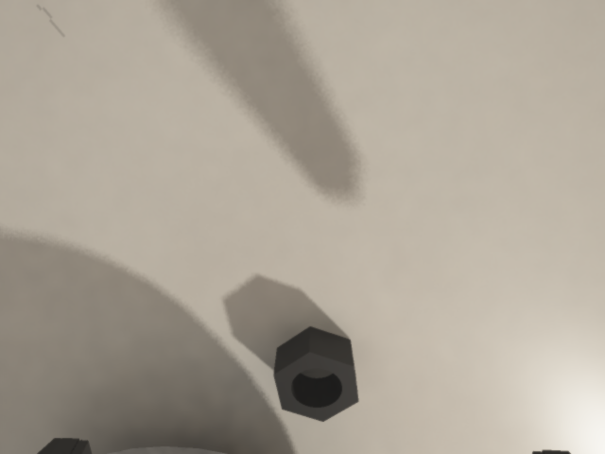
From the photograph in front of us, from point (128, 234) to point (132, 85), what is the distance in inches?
1.33

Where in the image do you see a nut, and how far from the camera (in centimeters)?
[311, 390], 11.5 centimeters

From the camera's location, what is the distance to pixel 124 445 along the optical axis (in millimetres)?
132

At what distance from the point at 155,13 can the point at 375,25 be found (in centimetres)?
4.2

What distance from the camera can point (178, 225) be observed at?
10.2 cm

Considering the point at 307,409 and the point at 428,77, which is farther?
the point at 307,409

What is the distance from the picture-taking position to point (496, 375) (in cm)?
11.7

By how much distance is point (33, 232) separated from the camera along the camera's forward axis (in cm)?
10.4

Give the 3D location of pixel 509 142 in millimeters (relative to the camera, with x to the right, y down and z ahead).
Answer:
(43, -18, 92)

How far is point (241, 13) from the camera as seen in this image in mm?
84

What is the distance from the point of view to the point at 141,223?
0.102 m

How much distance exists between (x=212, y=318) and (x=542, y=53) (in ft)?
0.305

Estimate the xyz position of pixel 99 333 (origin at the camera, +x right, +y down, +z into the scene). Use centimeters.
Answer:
(-5.3, 2.8, 11.5)

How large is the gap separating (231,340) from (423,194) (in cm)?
6.1

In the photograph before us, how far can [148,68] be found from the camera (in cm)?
8.8

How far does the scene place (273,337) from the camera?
11.4 cm
